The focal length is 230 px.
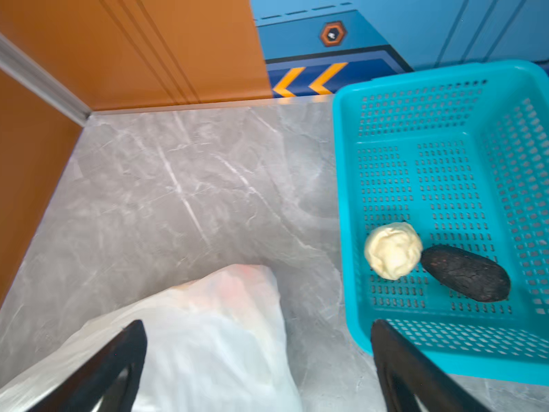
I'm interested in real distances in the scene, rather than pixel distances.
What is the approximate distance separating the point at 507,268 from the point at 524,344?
0.108 meters

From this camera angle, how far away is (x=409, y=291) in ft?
1.170

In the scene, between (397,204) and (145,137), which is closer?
(397,204)

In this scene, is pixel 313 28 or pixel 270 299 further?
pixel 313 28

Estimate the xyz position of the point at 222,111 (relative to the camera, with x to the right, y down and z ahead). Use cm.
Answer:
(-13.2, -21.9, 56.3)

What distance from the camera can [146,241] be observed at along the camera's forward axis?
480 millimetres

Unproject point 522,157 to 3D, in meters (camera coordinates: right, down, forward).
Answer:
(0.334, -0.061, 0.335)

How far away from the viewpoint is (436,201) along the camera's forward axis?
1.287 ft

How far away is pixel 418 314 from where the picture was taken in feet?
1.126

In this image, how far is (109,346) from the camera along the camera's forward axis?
0.075 m

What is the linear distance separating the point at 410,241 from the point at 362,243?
0.080 meters

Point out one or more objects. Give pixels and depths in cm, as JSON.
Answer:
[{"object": "black fruit", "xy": [466, 273], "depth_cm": 30.8}, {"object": "cream-white fruit", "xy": [394, 249], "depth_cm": 31.7}]

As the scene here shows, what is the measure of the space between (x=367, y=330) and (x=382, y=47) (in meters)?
0.448

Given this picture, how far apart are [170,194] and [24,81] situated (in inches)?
19.52

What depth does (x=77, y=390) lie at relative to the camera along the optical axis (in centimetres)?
6.0

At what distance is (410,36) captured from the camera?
0.419m

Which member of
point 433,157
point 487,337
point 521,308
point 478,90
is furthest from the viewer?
point 433,157

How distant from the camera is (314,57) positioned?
1.534 ft
